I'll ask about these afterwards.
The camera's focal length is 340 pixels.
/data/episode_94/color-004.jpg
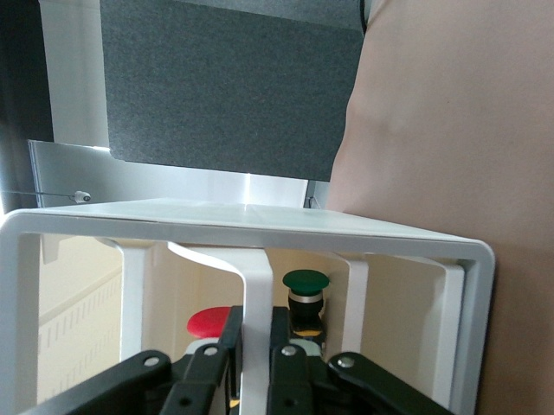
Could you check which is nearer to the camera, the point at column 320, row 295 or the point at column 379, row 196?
the point at column 320, row 295
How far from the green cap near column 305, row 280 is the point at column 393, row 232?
91 mm
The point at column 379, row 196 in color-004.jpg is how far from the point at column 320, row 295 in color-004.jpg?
187 mm
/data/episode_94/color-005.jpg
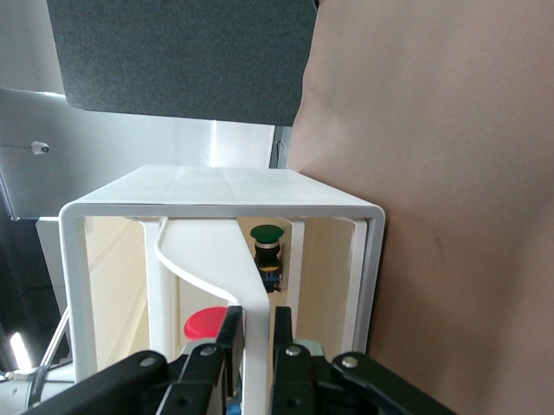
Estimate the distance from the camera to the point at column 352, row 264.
344 mm
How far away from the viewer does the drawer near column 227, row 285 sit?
180 mm
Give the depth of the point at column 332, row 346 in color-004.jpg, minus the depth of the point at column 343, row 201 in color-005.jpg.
-99 mm
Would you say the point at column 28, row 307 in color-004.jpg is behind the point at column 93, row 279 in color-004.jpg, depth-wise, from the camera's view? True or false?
false
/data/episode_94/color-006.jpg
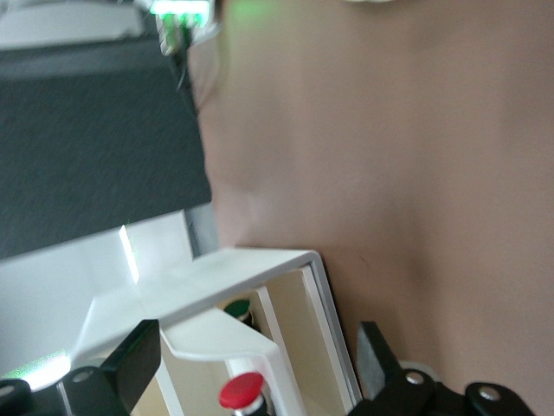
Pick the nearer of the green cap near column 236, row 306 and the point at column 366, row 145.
the point at column 366, row 145
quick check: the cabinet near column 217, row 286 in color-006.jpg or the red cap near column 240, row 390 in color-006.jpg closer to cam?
the red cap
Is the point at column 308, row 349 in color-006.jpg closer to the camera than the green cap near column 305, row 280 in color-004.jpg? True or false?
false
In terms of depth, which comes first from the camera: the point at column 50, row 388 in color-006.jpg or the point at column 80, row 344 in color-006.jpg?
the point at column 50, row 388 in color-006.jpg
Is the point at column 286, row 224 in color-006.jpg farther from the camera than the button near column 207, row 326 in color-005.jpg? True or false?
true
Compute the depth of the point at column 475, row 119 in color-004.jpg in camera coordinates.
249 mm
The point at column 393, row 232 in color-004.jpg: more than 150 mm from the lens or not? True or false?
true
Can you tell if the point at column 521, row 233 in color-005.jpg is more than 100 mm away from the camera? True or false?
true
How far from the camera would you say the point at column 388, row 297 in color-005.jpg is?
329 mm
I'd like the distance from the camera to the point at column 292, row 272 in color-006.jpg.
459 mm
